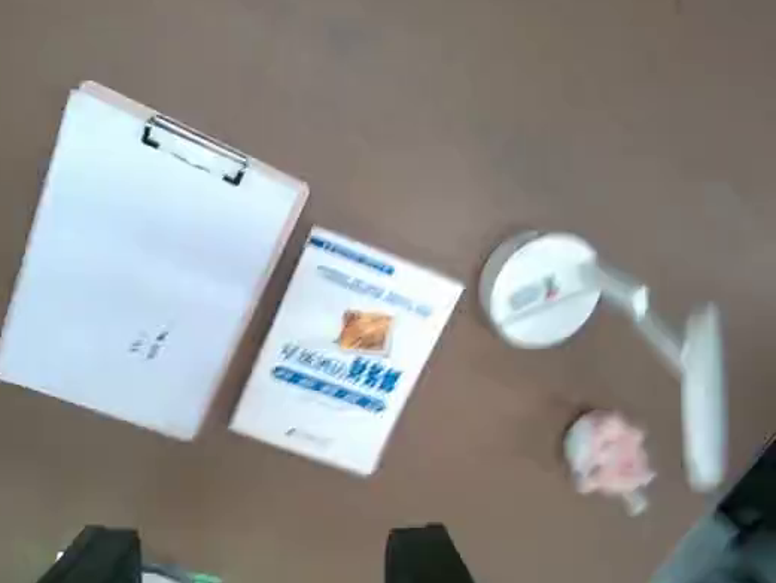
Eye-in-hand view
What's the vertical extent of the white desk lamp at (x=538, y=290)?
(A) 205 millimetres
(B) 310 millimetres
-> (B) 310 millimetres
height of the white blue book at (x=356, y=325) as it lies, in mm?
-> 17 millimetres
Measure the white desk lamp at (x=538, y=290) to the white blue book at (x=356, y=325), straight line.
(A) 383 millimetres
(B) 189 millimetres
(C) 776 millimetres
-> (B) 189 millimetres
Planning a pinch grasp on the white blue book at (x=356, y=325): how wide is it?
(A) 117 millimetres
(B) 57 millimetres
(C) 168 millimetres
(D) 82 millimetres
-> (C) 168 millimetres
